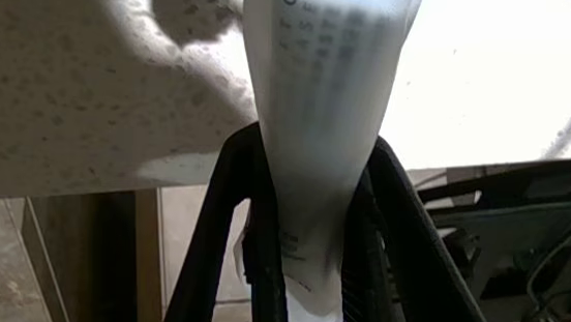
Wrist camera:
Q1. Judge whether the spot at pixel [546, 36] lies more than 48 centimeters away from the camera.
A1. no

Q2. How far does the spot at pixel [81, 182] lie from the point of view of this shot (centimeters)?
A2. 22.6 centimeters

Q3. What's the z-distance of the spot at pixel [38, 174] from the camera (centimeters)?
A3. 21.9 centimeters

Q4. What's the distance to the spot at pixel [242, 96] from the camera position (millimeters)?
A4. 211 millimeters

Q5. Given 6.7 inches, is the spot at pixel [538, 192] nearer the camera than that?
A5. no

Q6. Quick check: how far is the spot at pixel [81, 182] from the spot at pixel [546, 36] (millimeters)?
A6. 158 millimeters

